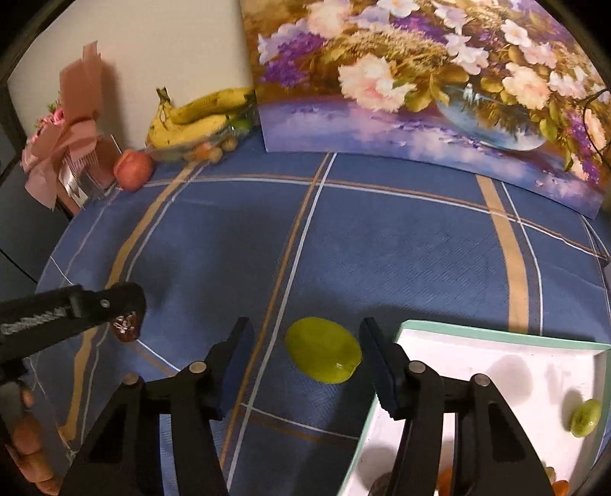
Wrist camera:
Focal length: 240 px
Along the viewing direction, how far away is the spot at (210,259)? 8.4 inches
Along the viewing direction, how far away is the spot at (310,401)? 5.4 inches
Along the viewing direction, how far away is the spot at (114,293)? 4.3 inches
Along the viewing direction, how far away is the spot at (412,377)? 2.7 inches
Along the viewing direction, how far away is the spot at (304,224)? 8.4 inches
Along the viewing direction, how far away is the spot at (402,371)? 2.9 inches
